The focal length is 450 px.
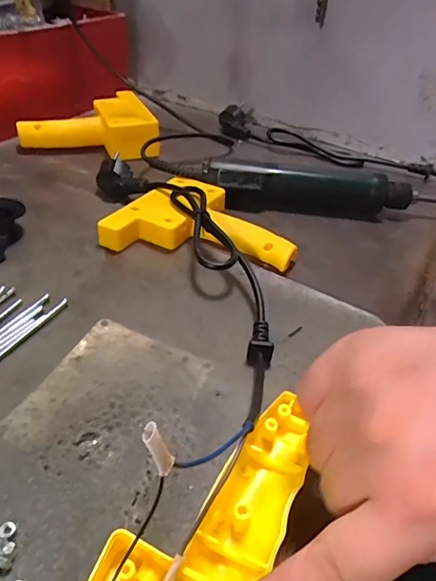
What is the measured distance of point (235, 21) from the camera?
2.038 feet

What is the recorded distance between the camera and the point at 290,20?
22.27 inches

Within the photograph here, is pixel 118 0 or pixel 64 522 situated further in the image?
pixel 118 0

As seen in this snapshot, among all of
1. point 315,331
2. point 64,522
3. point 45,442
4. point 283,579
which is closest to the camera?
point 283,579

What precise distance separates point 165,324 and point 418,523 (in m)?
0.22

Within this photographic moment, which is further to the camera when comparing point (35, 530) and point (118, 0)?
point (118, 0)

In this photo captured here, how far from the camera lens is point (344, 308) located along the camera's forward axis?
35.0cm

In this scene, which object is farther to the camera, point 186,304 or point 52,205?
point 52,205

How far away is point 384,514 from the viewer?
14.1 cm

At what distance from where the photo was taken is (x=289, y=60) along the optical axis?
0.60 meters

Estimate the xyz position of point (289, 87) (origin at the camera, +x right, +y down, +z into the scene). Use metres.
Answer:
(0.098, -0.278, 0.611)

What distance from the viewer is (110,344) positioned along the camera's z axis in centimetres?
29.9

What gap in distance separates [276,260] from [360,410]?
231 millimetres

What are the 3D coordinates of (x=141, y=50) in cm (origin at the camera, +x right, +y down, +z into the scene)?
(-12.2, -38.5, 71.7)

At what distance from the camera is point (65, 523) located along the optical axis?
212 mm

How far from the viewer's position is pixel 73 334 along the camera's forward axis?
0.31 meters

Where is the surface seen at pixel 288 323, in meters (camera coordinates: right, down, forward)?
(0.052, 0.025, 0.334)

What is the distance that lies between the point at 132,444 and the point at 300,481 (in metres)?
0.09

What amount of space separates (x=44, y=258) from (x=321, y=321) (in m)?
0.23

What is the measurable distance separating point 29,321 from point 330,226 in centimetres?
30.3

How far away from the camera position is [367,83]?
731mm

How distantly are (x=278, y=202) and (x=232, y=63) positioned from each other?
31.7 cm

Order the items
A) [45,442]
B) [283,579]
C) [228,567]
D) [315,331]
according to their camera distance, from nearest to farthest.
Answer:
1. [283,579]
2. [228,567]
3. [45,442]
4. [315,331]
